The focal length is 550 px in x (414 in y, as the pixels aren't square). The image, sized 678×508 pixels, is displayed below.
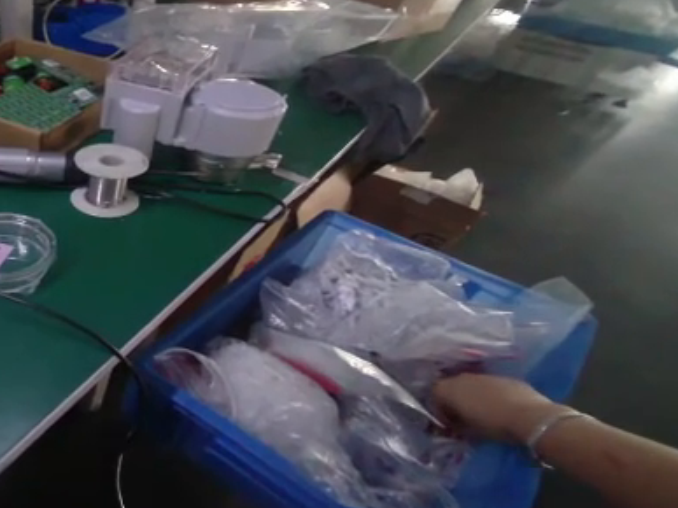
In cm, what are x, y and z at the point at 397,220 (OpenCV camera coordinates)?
(14.7, -12.7, 175.8)

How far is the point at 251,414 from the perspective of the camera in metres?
0.497

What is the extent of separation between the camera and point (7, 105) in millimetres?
471

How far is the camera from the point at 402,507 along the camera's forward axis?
48.3 centimetres

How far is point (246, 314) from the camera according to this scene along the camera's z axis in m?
0.629

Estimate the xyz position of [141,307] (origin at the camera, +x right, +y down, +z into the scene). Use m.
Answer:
(-0.135, 0.055, 0.384)

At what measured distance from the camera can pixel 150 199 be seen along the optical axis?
17.55 inches

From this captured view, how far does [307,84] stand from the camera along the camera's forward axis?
718mm

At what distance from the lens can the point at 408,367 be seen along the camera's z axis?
635mm

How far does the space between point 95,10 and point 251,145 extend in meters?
0.472

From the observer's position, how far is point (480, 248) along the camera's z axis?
2313 mm

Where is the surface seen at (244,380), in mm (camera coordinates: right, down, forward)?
(-82, 148, 507)

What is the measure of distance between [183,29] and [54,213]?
389 mm

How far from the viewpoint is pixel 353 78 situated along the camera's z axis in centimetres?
68.8
